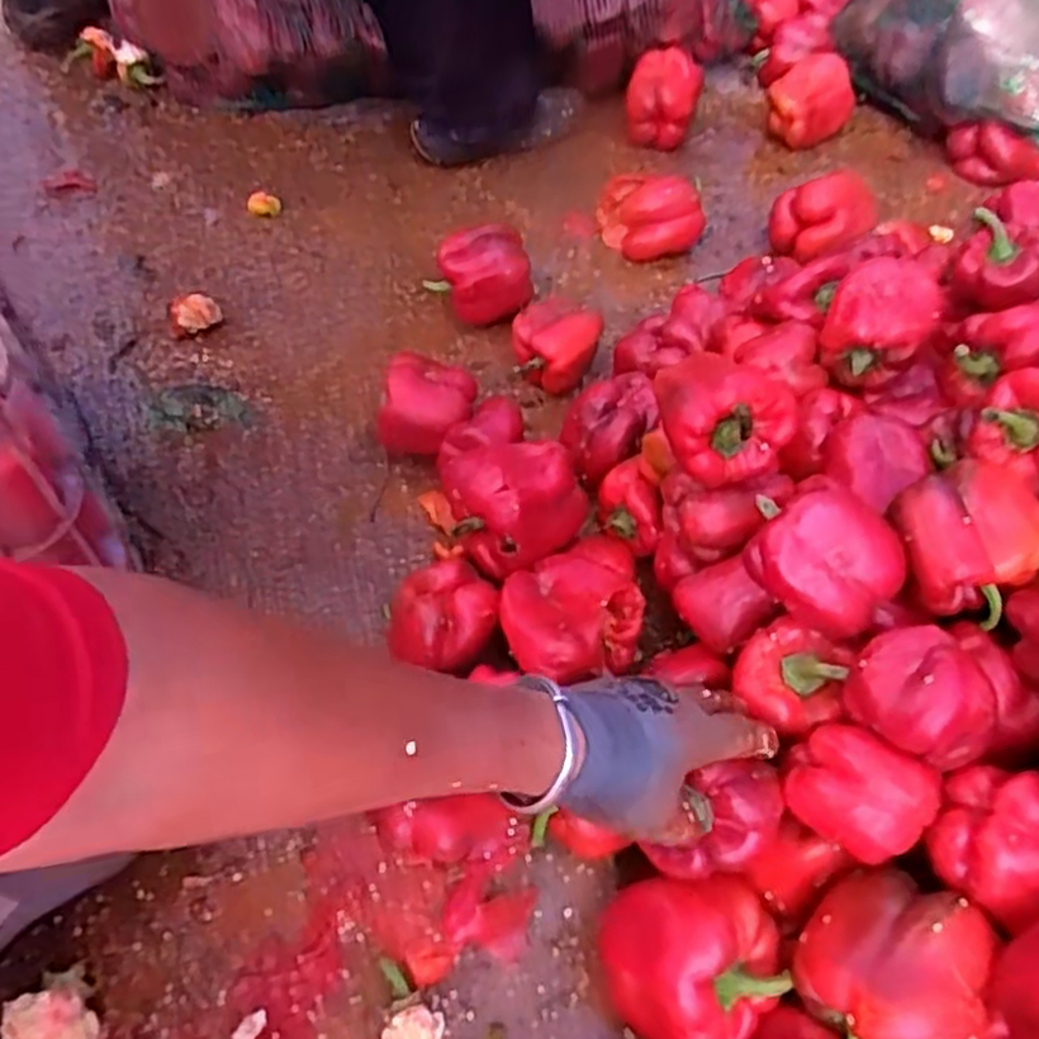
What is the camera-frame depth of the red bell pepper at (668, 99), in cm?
104.7
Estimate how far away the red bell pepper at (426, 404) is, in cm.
76.1
